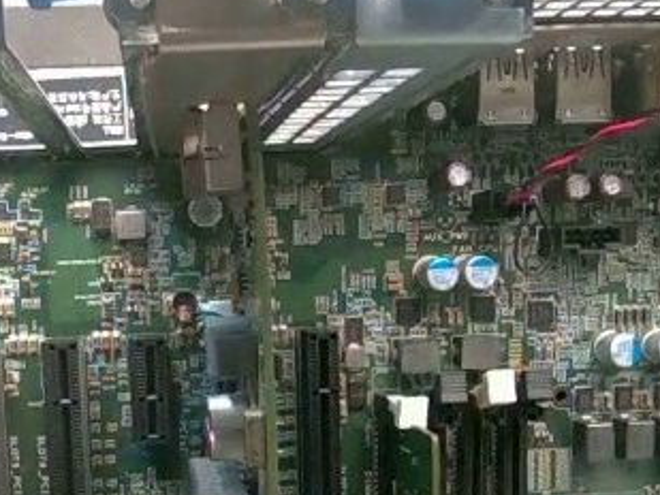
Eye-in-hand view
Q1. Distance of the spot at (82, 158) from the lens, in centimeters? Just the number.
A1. 19.8

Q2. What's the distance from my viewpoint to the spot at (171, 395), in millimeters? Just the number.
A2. 200

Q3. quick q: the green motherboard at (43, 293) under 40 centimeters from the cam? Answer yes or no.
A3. yes

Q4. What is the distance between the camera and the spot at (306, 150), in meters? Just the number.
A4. 0.208

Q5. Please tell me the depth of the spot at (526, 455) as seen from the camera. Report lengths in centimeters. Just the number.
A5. 21.5

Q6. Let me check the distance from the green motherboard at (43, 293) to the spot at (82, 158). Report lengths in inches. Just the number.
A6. 1.3

